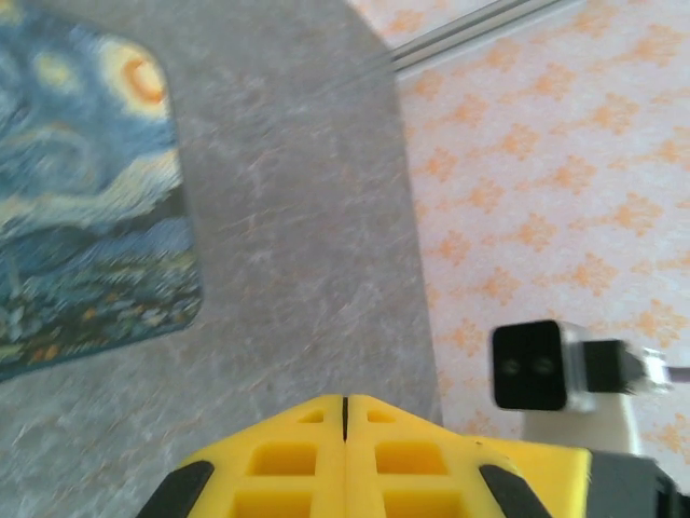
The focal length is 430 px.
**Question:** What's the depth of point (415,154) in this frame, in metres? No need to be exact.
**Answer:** 0.72 m

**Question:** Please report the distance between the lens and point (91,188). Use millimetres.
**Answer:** 159 mm

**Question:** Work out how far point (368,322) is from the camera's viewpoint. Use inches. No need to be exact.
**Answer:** 19 in

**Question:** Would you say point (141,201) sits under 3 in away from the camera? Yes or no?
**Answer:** no

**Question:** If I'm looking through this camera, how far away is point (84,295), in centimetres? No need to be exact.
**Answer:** 15 cm

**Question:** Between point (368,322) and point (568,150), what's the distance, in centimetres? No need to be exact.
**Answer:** 39 cm

